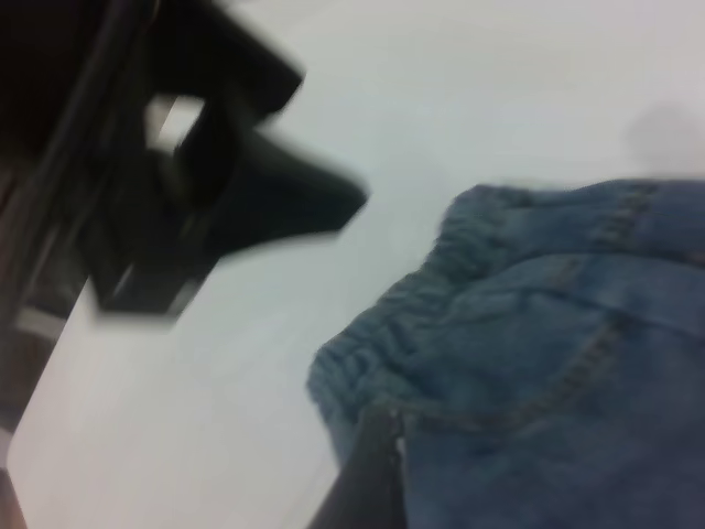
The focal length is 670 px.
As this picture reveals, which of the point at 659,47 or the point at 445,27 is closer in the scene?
the point at 659,47

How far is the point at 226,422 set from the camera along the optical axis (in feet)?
1.502

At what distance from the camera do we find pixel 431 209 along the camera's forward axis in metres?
0.379

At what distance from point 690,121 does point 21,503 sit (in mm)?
679

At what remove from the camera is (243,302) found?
49.3 centimetres

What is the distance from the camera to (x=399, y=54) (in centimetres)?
45.5

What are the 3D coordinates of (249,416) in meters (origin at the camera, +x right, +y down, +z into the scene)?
(-0.064, 0.096, 0.441)

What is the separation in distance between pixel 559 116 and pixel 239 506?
0.961 ft

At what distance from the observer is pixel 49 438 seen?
678 millimetres

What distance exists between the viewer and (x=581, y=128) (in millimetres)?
323

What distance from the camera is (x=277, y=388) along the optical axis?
0.429 metres

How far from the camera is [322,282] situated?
43.3 cm

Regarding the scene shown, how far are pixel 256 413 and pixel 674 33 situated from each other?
1.038 feet

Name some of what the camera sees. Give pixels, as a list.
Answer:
- black blurred mechanism [210,177]
- waistband [408,320]

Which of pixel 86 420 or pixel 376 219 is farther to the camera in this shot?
pixel 86 420

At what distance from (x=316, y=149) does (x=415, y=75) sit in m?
0.096

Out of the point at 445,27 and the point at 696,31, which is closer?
the point at 696,31

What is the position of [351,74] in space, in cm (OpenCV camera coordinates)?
(0.4, -14.3, 49.1)
